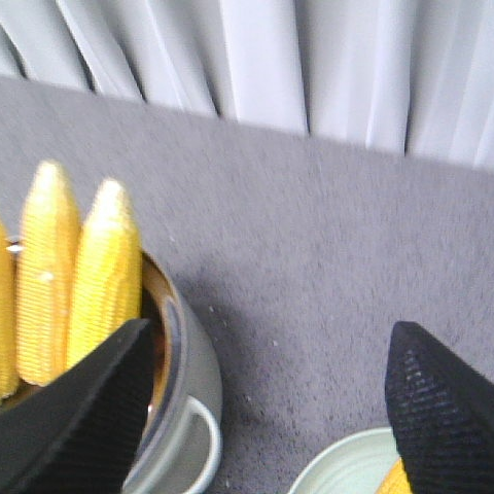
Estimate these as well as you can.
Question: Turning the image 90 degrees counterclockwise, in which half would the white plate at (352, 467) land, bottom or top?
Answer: top

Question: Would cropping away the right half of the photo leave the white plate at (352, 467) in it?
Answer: no

